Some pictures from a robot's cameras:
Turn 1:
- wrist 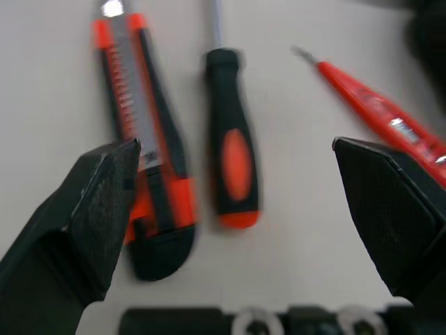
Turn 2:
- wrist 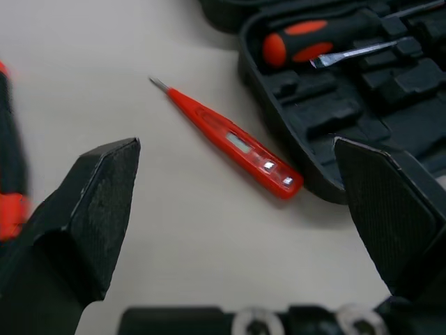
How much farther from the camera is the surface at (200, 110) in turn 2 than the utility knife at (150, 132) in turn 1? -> 2.0 in
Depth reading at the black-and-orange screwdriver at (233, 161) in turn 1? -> about 5.6 in
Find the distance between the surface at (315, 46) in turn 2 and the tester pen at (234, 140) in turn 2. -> about 4.1 in
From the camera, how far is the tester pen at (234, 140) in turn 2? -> about 7.3 in
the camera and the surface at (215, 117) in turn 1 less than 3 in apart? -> no
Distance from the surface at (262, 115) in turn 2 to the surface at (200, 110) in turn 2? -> about 1.8 in
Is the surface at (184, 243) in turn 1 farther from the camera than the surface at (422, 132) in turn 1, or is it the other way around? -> the surface at (422, 132) in turn 1
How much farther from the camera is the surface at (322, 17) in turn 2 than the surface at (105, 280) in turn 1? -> 6.2 in
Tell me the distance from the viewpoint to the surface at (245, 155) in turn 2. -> about 7.0 in
